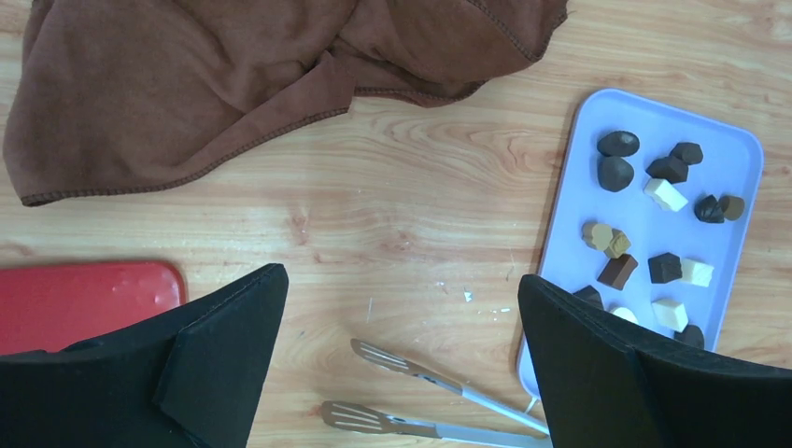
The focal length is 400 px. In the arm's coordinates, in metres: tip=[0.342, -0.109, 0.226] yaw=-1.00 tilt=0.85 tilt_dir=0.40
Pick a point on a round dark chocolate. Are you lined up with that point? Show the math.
Round dark chocolate: pixel (619, 144)
Going straight down, the gripper lands at: (358, 238)
Offset right in the picture ≈ 0.238 m
Offset up in the picture ≈ 0.091 m
Picture right, in the arm's axes = (cos(yaw), sin(yaw)) = (cos(-1.00), sin(-1.00)) = (0.540, -0.841)
Picture up, in the arm's axes = (-sin(yaw), cos(yaw)) = (0.841, 0.540)
Move = offset right · picture right + offset up · picture up = 0.238 · (0.540, -0.841) + 0.091 · (0.841, 0.540) = (0.205, -0.151) m
New position = tip + move = (0.342, -0.109) + (0.205, -0.151) = (0.547, -0.260) m
Distance to move = √(0.205² + (-0.151)²) = 0.255 m
Lined up (within 0.02 m)? 0.255 ≥ 0.02, so no
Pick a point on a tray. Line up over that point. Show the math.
Tray: pixel (661, 231)
Going straight down, the gripper lands at: (358, 238)
Offset right in the picture ≈ 0.311 m
Offset up in the picture ≈ 0.009 m
Picture right, in the arm's axes = (cos(yaw), sin(yaw)) = (cos(-1.00), sin(-1.00)) = (0.540, -0.841)
Picture up, in the arm's axes = (-sin(yaw), cos(yaw)) = (0.841, 0.540)
Move = offset right · picture right + offset up · picture up = 0.311 · (0.540, -0.841) + 0.009 · (0.841, 0.540) = (0.176, -0.257) m
New position = tip + move = (0.342, -0.109) + (0.176, -0.257) = (0.518, -0.366) m
Distance to move = √(0.176² + (-0.257)²) = 0.311 m
Lined up before moving (within 0.02 m)? 0.311 ≥ 0.02, so no
